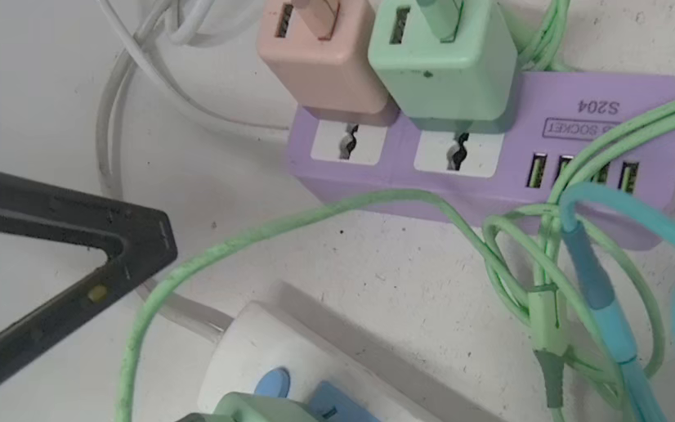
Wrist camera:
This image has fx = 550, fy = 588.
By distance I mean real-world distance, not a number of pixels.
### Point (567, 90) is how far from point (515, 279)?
Going straight from point (515, 279) to point (567, 90) covers 6.5 cm.

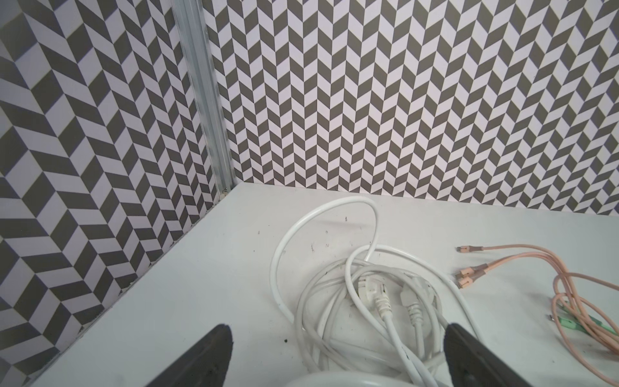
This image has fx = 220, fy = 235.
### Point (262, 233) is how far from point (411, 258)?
Going straight from point (411, 258) to point (262, 233) covers 23.1 cm.

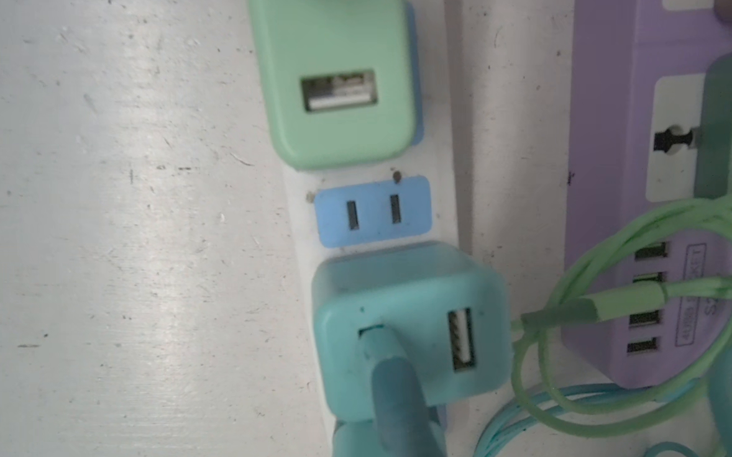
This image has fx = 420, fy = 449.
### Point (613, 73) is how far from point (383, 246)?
Going straight from point (383, 246) to point (613, 73) covers 8.6 cm.

